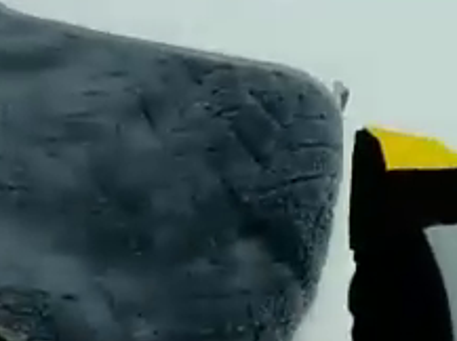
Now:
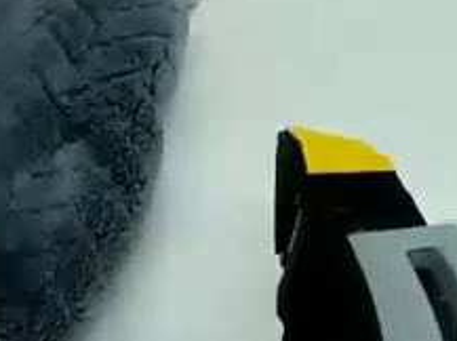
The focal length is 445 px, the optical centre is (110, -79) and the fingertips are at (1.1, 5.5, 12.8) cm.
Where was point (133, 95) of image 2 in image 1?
[317, 200]
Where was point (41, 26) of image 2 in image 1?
[220, 120]
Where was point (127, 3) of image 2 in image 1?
[309, 112]
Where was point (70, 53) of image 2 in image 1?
[255, 152]
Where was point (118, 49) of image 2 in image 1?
[306, 155]
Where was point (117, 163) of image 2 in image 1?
[297, 260]
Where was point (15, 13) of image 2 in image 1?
[191, 103]
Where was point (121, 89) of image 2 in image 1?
[307, 192]
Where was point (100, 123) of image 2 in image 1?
[282, 222]
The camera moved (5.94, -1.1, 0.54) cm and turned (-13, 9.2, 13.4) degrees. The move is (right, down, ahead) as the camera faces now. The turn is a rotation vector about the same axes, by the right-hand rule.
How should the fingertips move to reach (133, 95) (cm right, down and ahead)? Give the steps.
Same point in image 1: (317, 200)
Lens distortion: too large to triangulate
Depth ≈ 14.3 cm
Right of the camera ≈ 0.8 cm
Down from the camera ≈ 5.9 cm
Offset = (right, down, depth) - fingertips = (0.8, 5.9, 14.3) - (1.1, 5.5, 12.8) = (-0.3, 0.4, 1.5) cm
Between the fingers? no
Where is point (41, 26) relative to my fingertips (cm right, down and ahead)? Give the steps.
Same point in image 1: (220, 120)
Lens distortion: too large to triangulate
Depth ≈ 18.0 cm
Right of the camera ≈ -2.9 cm
Down from the camera ≈ 4.4 cm
Offset = (right, down, depth) - fingertips = (-2.9, 4.4, 18.0) - (1.1, 5.5, 12.8) = (-4.0, -1.1, 5.2) cm
Between the fingers? no
